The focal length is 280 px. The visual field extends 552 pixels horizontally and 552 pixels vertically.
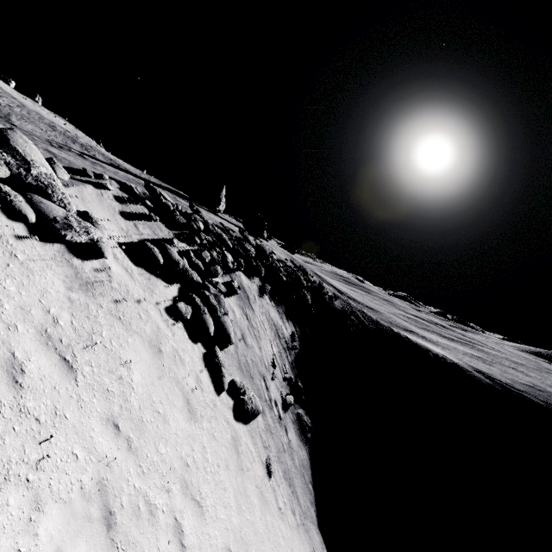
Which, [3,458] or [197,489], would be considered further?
[197,489]

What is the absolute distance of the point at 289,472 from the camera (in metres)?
13.8

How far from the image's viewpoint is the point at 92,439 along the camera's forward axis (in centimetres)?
558

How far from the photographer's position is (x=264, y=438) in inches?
512

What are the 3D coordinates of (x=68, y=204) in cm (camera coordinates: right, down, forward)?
(-606, -208, 806)

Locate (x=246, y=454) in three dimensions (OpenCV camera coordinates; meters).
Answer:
(-1.20, 7.19, 11.09)

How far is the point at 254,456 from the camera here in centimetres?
1160

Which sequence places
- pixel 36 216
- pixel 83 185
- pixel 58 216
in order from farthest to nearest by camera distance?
pixel 83 185 > pixel 58 216 > pixel 36 216

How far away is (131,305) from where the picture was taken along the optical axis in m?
8.71

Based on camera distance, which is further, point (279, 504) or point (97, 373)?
point (279, 504)

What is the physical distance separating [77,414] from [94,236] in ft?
16.5

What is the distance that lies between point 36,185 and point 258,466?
12600 mm

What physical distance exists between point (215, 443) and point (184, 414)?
1845 mm

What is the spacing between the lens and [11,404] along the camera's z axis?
4.55m

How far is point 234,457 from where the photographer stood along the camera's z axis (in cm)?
1023

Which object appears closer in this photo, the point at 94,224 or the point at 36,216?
the point at 36,216

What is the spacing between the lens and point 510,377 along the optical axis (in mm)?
57875

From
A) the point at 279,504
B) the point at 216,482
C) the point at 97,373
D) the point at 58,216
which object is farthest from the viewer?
the point at 279,504

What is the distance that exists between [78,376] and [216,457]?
5564mm

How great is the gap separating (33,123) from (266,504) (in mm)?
49913

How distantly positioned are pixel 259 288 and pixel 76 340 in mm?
15365

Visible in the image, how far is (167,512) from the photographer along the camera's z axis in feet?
21.4

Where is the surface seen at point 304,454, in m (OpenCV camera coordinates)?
(1.63, 10.39, 16.09)
